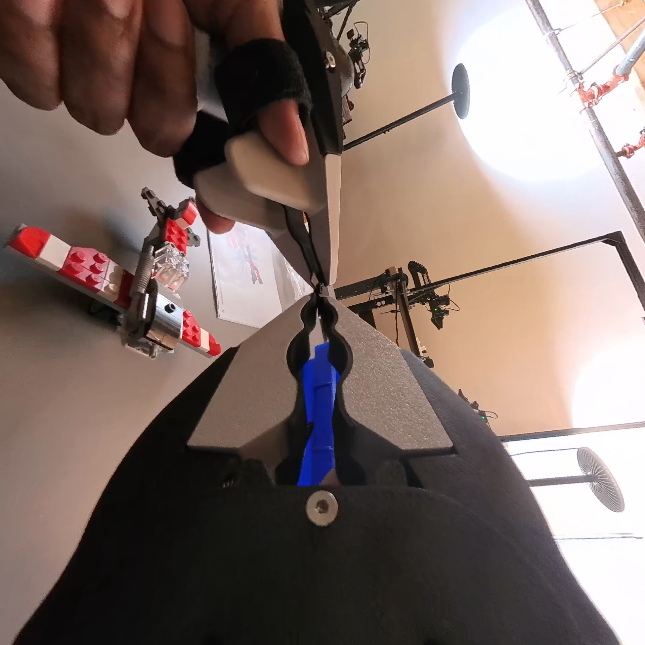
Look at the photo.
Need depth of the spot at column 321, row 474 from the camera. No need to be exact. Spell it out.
Twenty-seven centimetres.
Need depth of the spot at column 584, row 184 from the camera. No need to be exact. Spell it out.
Two hundred twenty-eight centimetres.
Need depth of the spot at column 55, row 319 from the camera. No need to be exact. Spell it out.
Thirteen centimetres.
